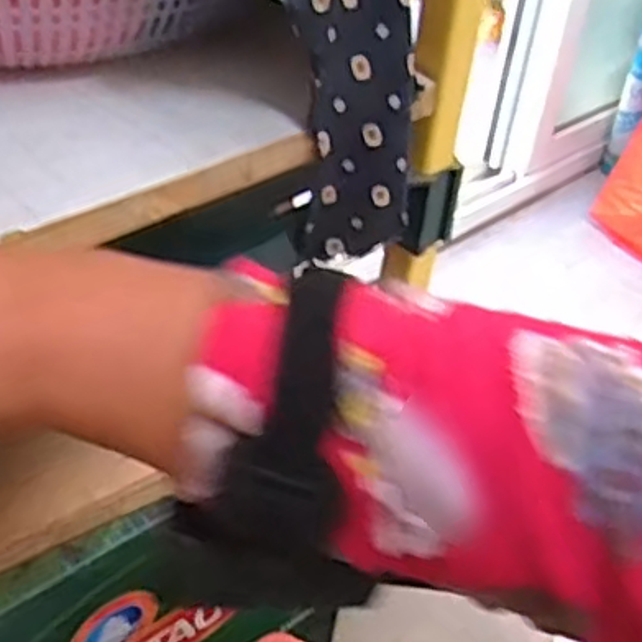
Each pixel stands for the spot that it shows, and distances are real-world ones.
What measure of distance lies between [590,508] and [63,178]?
9.28 inches

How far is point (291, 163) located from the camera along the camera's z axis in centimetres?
40.7

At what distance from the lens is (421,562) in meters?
0.243

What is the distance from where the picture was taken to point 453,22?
1.467 ft

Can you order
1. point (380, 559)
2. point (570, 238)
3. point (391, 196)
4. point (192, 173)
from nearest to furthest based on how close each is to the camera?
1. point (380, 559)
2. point (192, 173)
3. point (391, 196)
4. point (570, 238)

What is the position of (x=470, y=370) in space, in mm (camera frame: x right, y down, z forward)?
(38, 12, 229)

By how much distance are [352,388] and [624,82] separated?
4.584 ft

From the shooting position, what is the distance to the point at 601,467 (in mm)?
221

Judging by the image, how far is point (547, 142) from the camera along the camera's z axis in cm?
141.5

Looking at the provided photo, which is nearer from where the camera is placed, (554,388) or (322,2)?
(554,388)

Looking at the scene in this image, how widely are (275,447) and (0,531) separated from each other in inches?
10.92

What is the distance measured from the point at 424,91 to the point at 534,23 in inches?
37.70

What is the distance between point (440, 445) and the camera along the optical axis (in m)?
0.224

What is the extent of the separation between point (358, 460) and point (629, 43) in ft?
4.538

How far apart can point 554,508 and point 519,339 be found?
0.149 ft

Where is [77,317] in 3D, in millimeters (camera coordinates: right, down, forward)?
(-60, -1, 235)

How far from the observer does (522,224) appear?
1.405 metres

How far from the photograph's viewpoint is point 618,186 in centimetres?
139.4

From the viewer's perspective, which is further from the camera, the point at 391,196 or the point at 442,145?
the point at 442,145

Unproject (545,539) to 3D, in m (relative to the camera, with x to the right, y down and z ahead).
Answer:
(0.056, 0.055, 0.225)

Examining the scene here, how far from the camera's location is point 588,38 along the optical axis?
1.462 m

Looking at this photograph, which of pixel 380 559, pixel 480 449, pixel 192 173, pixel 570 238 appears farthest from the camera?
pixel 570 238
